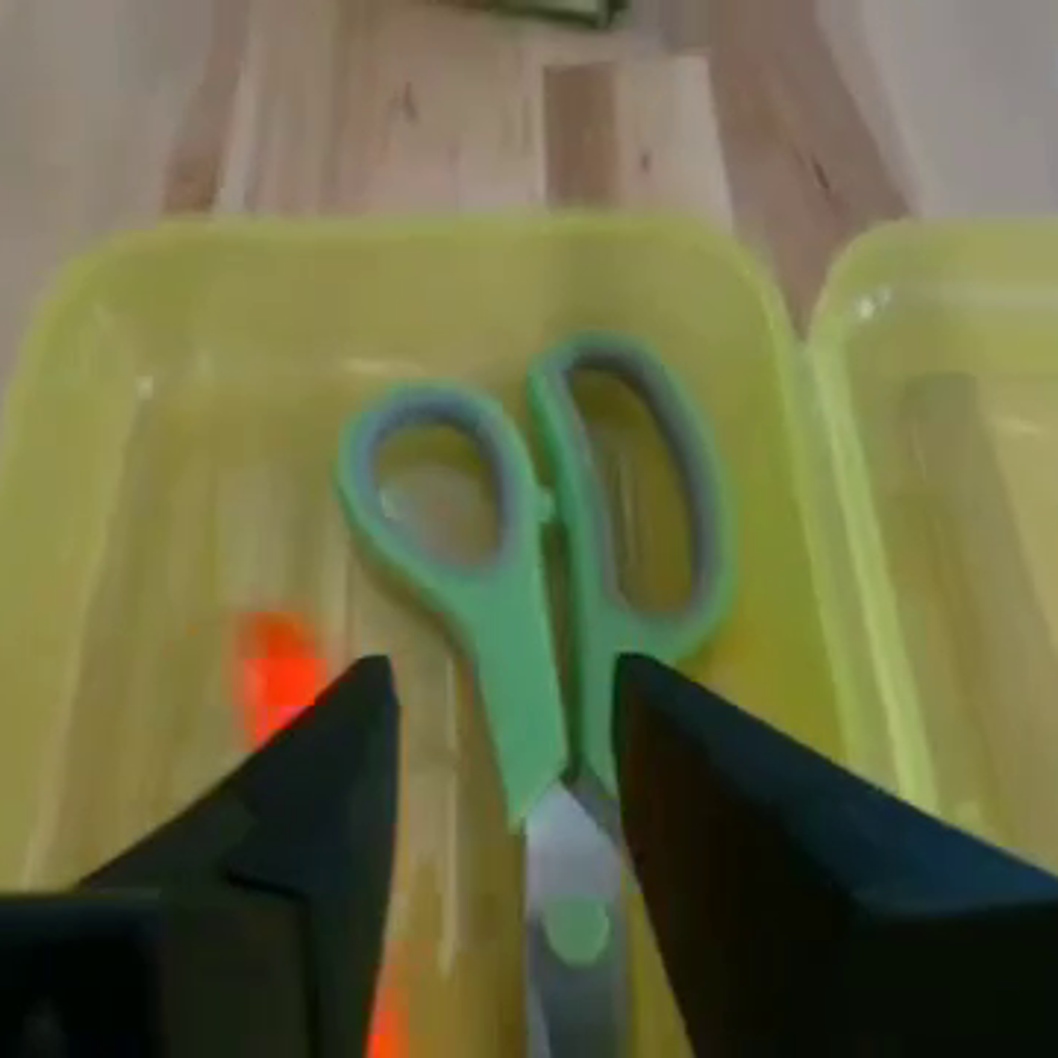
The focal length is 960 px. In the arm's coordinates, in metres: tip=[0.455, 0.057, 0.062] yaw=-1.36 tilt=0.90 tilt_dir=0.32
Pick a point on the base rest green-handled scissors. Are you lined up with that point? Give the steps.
Base rest green-handled scissors: at (556, 759)
Spot straight below the gripper: (536, 823)
Error right in the image ≈ 0.004 m
Error up in the image ≈ 0.010 m
Image right, in the arm's axes = (cos(yaw), sin(yaw)) = (cos(-1.36), sin(-1.36)) = (0.209, -0.978)
Image up, in the arm's axes = (-sin(yaw), cos(yaw)) = (0.978, 0.209)
Move = error right × image right + error up × image up = 0.004 × (0.209, -0.978) + 0.010 × (0.978, 0.209) = (0.011, -0.002) m
New position = tip + move = (0.455, 0.057) + (0.011, -0.002) = (0.466, 0.055) m
Distance to move = √(0.011² + (-0.002)²) = 0.011 m
Lined up (within 0.02 m)? 0.011 < 0.02, so yes
